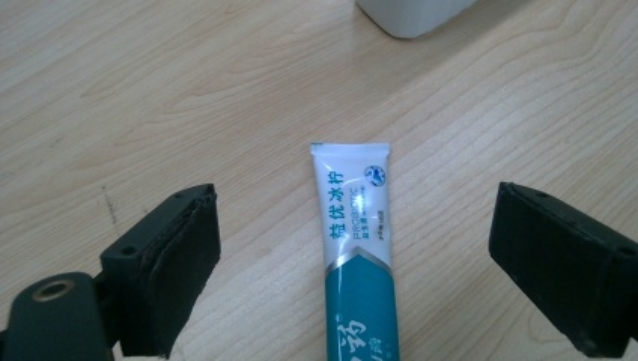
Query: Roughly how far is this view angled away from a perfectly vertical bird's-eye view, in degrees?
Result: 20°
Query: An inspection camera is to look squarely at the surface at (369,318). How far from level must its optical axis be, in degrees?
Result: 76°
